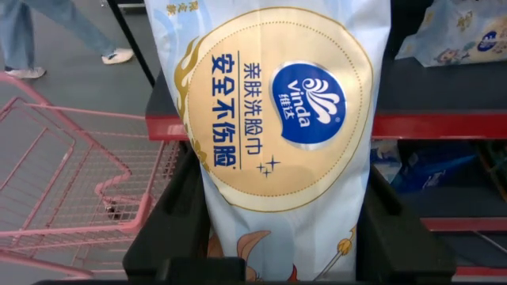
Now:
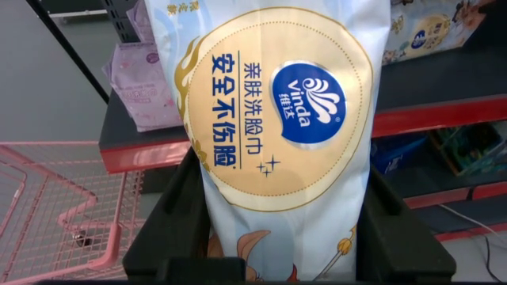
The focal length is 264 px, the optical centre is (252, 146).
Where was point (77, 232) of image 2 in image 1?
[110, 203]
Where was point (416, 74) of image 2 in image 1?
[477, 79]
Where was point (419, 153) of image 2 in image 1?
[465, 173]
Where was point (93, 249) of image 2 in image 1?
[123, 218]
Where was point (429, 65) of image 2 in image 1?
[495, 71]
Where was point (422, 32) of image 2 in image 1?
[493, 33]
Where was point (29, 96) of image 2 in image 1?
[86, 72]
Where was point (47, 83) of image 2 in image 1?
[103, 61]
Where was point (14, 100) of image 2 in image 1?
[73, 74]
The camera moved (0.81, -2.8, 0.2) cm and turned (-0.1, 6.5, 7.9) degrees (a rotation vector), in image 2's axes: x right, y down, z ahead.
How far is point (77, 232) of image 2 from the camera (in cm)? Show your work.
In image 1: (110, 203)
Lens distortion: small
Corrected for the turn = (110, 203) rotated by (0.1, -6.5, -7.9) degrees = (79, 229)
Parallax in y = 229 − 232 = -3 px, too small to triangulate
Depth ≈ 111.4 cm
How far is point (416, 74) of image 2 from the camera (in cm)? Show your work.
In image 1: (477, 79)
Lens distortion: small
Corrected for the turn = (477, 79) rotated by (0.1, -6.5, -7.9) degrees = (420, 58)
Parallax in y = 58 − 74 = -16 px
Pixels from centre = 58 − 146 = -88 px
Depth = (focal length × move down − pixels from centre × move ahead) ÷ parallax = (264 × (-2.8) − (-88) × 0.2) ÷ (-16) = (-739.2 − (-17.6)) ÷ (-16) = -721.6 ÷ (-16) = 45.1 cm
